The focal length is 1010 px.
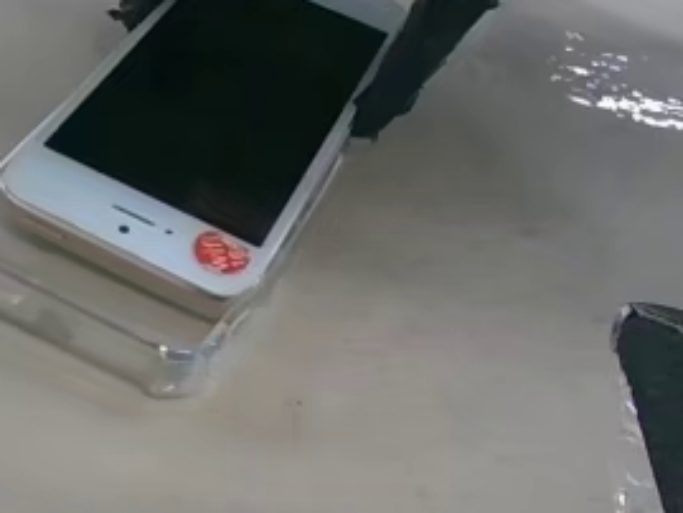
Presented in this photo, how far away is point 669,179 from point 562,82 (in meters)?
0.044

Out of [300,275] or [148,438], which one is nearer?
[148,438]

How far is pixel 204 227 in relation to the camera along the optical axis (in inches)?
7.73

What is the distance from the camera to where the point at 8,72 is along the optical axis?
0.225 metres

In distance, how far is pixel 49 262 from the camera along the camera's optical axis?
0.184m

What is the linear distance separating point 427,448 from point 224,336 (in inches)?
1.63

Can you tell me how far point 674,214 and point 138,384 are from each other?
0.149 m

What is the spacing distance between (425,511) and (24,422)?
0.067 metres

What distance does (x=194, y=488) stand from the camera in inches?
6.19

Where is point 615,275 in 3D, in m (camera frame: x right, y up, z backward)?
(0.060, -0.004, -0.234)

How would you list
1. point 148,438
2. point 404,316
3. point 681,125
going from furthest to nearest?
point 681,125 → point 404,316 → point 148,438

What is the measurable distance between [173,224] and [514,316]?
0.238 ft

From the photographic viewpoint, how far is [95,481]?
153 mm

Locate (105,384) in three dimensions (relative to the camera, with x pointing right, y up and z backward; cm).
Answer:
(-4.1, -2.2, -16.9)

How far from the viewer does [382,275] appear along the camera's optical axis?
0.692 feet

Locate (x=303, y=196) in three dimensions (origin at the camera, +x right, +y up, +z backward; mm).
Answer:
(-8, 12, -211)

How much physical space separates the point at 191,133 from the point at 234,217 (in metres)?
0.025

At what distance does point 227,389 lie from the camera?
0.175 meters

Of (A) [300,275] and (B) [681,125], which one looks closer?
(A) [300,275]

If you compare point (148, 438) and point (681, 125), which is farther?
point (681, 125)

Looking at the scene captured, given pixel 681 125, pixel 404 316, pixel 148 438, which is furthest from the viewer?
pixel 681 125

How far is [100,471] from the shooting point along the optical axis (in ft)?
0.508

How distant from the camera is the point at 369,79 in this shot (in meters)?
0.243
